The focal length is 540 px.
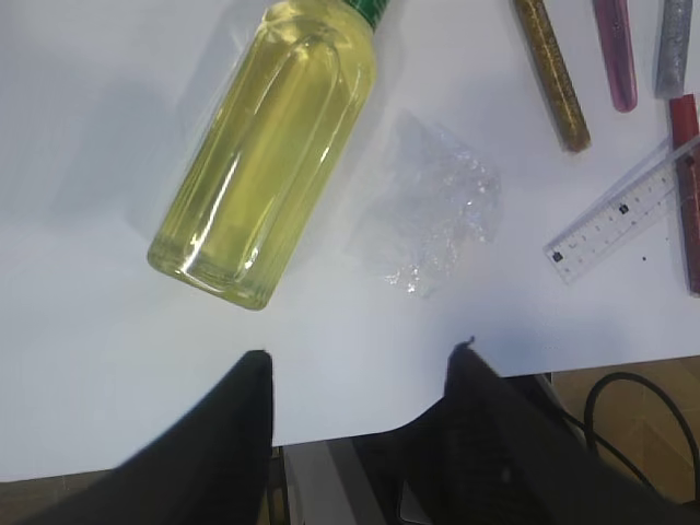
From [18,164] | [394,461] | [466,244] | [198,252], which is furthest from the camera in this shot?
[394,461]

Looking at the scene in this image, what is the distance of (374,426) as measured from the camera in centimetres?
32.3

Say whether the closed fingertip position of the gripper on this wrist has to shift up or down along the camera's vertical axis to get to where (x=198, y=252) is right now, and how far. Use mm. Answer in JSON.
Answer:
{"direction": "up", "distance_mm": 29}

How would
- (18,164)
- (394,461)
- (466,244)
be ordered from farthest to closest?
(394,461) > (466,244) > (18,164)

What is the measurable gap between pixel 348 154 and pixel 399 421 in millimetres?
162

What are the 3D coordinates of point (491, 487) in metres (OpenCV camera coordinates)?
(0.023, 0.040, 0.090)

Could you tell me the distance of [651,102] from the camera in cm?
33.7

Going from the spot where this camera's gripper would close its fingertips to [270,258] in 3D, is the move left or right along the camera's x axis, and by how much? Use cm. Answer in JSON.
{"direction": "left", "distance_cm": 4.0}

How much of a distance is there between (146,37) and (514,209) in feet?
0.740

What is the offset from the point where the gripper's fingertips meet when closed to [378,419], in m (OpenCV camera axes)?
(0.015, 0.072, 0.202)

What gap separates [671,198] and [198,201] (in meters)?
0.288

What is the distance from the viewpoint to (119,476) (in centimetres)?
7.2

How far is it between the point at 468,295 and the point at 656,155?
0.492ft

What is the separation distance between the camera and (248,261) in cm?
24.6

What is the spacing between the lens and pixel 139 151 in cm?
28.1

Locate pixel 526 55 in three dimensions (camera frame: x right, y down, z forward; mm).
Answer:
(103, -112, 318)

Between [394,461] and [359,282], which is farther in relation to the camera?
[394,461]

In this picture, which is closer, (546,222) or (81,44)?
(81,44)

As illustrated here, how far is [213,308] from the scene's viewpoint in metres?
0.296

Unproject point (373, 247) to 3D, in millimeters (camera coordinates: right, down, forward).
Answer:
(13, 1, 311)

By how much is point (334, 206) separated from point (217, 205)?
8.1 centimetres

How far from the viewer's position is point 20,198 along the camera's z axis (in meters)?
0.272

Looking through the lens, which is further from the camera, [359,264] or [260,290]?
[359,264]

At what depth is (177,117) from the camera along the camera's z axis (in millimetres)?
283

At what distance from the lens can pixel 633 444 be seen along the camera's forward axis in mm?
1345

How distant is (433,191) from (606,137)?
0.116 meters

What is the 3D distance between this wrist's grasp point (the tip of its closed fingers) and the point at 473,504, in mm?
33
